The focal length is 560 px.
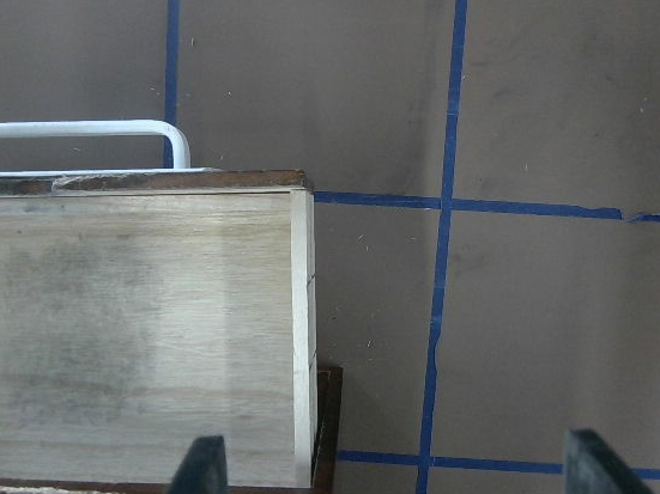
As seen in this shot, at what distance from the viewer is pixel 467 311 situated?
494 mm

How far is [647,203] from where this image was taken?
18.66 inches

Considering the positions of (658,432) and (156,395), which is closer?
(156,395)

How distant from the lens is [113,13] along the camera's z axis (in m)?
0.476

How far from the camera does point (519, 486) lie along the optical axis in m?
0.512

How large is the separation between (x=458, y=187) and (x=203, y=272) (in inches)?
9.15

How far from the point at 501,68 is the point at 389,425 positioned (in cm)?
33.1

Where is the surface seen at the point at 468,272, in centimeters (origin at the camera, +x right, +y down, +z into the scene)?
(12.3, 2.2, 48.9)

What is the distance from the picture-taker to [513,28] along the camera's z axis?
461 millimetres

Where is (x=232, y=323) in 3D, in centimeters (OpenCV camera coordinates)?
(-6.5, 5.2, 37.8)

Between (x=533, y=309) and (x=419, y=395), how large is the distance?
0.422 feet

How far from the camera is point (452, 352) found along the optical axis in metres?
0.500

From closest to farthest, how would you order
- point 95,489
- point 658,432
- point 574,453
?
point 574,453 < point 95,489 < point 658,432

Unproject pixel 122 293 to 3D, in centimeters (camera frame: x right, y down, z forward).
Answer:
(-14.0, 3.2, 38.1)

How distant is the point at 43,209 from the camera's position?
0.345m

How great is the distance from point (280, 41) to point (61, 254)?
9.63 inches

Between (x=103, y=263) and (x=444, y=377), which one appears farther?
(x=444, y=377)

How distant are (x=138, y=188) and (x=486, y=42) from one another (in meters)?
0.314

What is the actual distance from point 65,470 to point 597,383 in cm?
43.9

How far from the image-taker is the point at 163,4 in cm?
47.3

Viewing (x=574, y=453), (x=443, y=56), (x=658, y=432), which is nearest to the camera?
(x=574, y=453)

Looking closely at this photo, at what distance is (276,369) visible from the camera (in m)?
0.378

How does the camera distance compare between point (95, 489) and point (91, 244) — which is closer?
point (95, 489)
